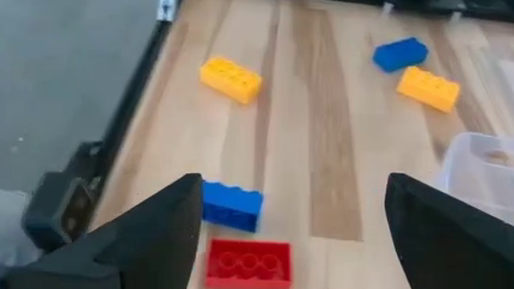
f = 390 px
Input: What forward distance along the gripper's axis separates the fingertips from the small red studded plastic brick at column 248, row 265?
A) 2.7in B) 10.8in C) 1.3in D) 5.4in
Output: D)
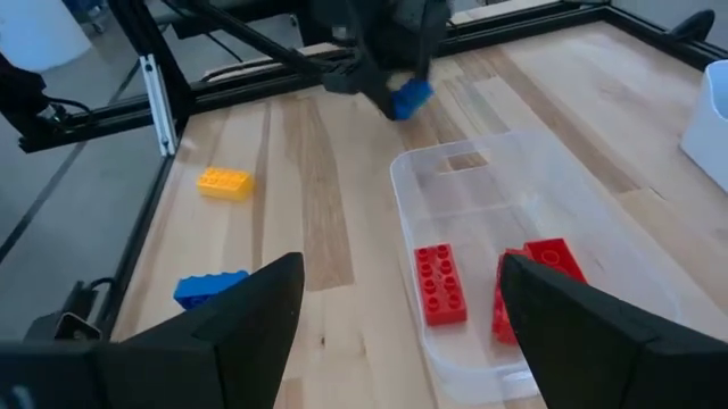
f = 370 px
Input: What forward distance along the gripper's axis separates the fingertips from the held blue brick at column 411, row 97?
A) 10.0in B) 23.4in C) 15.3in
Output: C)
